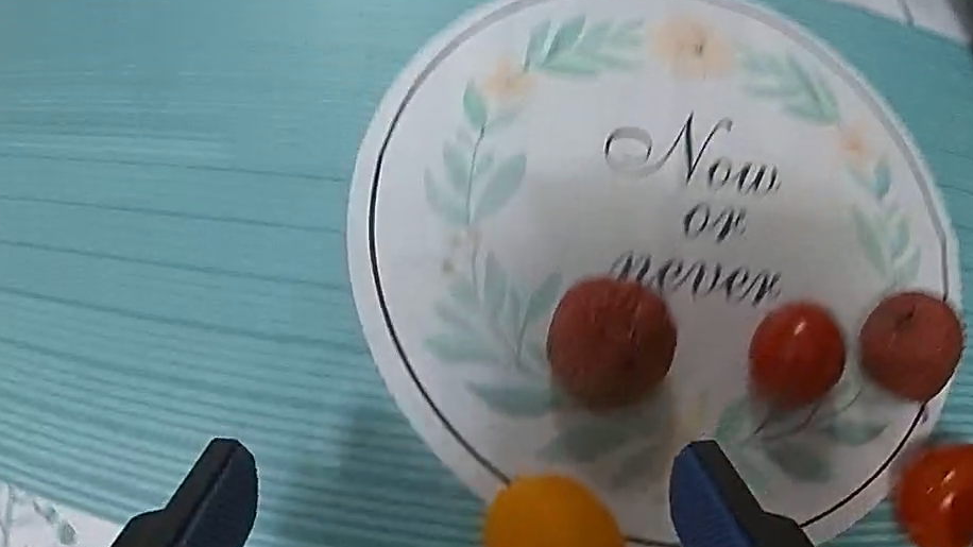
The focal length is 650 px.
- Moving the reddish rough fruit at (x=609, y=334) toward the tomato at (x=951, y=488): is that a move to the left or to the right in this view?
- right
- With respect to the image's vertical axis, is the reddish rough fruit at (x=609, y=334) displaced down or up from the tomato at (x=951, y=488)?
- up
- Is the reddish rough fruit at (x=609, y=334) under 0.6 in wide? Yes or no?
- no
